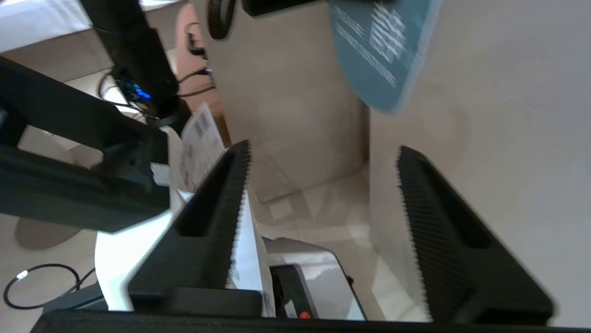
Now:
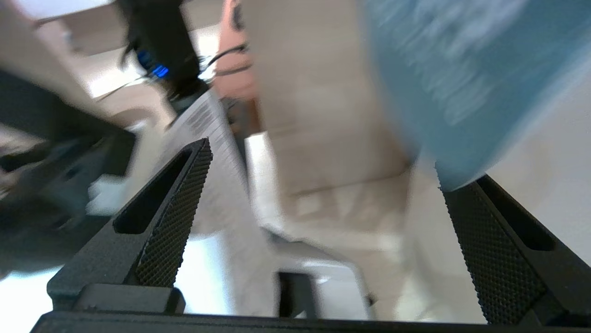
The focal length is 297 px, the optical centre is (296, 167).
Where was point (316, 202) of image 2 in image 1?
[288, 206]
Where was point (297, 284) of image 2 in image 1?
[282, 275]
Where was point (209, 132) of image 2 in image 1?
[210, 137]
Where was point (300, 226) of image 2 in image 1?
[277, 230]
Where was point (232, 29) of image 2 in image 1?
[190, 55]
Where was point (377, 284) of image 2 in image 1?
[352, 268]
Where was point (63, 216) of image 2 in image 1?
[141, 190]
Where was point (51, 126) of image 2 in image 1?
[110, 136]
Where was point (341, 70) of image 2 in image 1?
[297, 83]
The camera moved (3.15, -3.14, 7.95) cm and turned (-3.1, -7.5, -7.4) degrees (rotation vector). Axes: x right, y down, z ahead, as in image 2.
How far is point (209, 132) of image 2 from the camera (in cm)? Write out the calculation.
In image 1: (210, 137)
Lens distortion: small
Without the rotation = (210, 137) rotated by (3.1, 7.5, 7.4) degrees = (256, 114)
Parallax in x = 256 − 209 = 47 px
Pixels from centre = 256 − 296 = -40 px
Depth = (focal length × move right − pixels from centre × move ahead) / parallax = (297 × 3.15 − (-40) × 7.95) / 47 = (935.55 − (-318)) / 47 = 1253.55 / 47 = 26.7 cm
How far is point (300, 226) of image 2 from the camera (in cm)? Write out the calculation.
In image 1: (277, 230)
Lens distortion: small
Without the rotation = (277, 230) rotated by (3.1, 7.5, 7.4) degrees = (309, 213)
Parallax in y = 213 − 226 = -13 px
Pixels from centre = 213 − 167 = 46 px
Depth = (focal length × move down − pixels from centre × move ahead) / parallax = (297 × (-3.14) − 46 × 7.95) / (-13) = (-932.58 − 365.7) / (-13) = -1298.28 / (-13) = 99.9 cm
